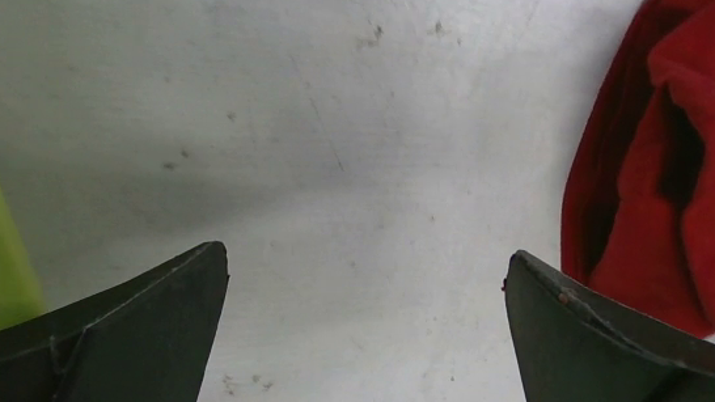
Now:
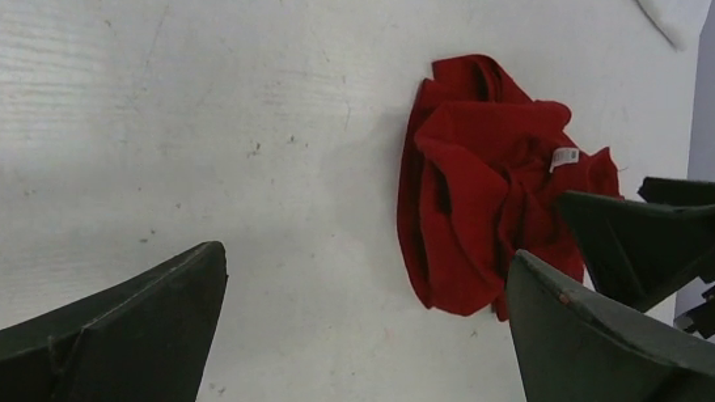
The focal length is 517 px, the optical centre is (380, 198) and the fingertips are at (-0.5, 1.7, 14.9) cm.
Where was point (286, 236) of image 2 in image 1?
[397, 185]
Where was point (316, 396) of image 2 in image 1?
[397, 401]
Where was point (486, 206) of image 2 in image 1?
out of view
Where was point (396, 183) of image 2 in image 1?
[581, 127]
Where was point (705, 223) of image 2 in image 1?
out of view
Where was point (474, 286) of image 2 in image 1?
[681, 318]
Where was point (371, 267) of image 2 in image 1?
[512, 245]
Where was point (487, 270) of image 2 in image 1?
out of view
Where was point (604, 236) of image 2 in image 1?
out of view
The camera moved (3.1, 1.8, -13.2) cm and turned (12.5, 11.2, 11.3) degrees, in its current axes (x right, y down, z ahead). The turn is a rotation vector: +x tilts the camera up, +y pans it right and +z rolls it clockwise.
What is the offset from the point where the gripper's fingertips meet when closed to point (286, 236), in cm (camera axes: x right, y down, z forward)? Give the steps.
Match in image 1: (397, 185)
Lens distortion: small
Corrected for the turn = (397, 185) rotated by (-12.5, -11.2, -11.3) degrees = (303, 306)
Disparity in y = 306 − 236 = 70 px
Pixels from centre = 306 − 198 = 108 px
Depth = (focal length × move down − pixels from centre × move ahead) / disparity = (517 × 1.8 − 108 × (-13.2)) / 70 = (930.6 − (-1425.6)) / 70 = 2356.2 / 70 = 33.7 cm
Right of the camera = (x − centre x) × depth / focal length = (286 − 380) × 33.7 / 517 = -6.1 cm
Down from the camera = (y − centre y) × depth / focal length = (236 − 198) × 33.7 / 517 = 2.5 cm
Offset = (right, down, depth) − fingertips = (-6.1, 2.5, 33.7) − (-0.5, 1.7, 14.9) = (-5.6, 0.8, 18.8) cm
Between the fingers? no
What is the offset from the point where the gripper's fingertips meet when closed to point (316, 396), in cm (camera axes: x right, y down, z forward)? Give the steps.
Match in image 1: (397, 401)
Lens distortion: small
Corrected for the turn = (397, 401) rotated by (-12.5, -11.2, -11.3) degrees = (348, 549)
Disparity in y = 549 − 396 = 153 px
Pixels from centre = 549 − 198 = 351 px
Depth = (focal length × move down − pixels from centre × move ahead) / disparity = (517 × 1.8 − 351 × (-13.2)) / 153 = (930.6 − (-4633.2)) / 153 = 5563.8 / 153 = 36.4 cm
Right of the camera = (x − centre x) × depth / focal length = (316 − 380) × 36.4 / 517 = -4.5 cm
Down from the camera = (y − centre y) × depth / focal length = (396 − 198) × 36.4 / 517 = 13.9 cm
Offset = (right, down, depth) − fingertips = (-4.5, 13.9, 36.4) − (-0.5, 1.7, 14.9) = (-4.0, 12.2, 21.5) cm
Between the fingers? no
